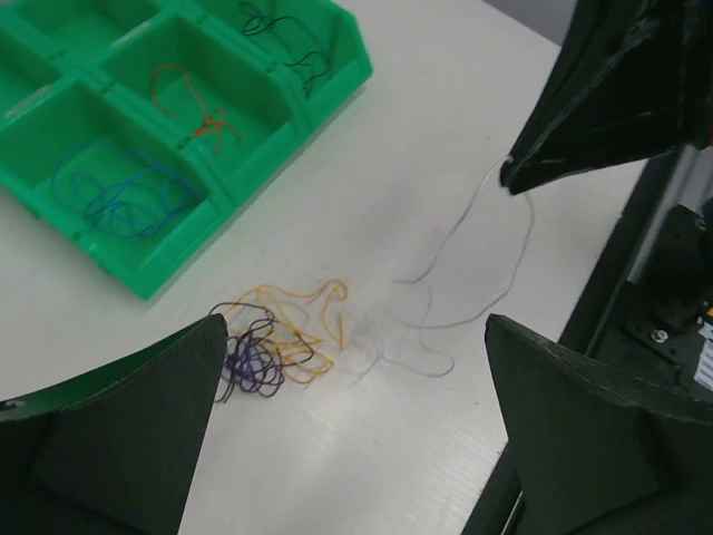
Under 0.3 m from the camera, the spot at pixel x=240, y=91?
no

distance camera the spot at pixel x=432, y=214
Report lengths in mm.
484 mm

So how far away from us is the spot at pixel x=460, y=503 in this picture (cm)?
37.5 cm

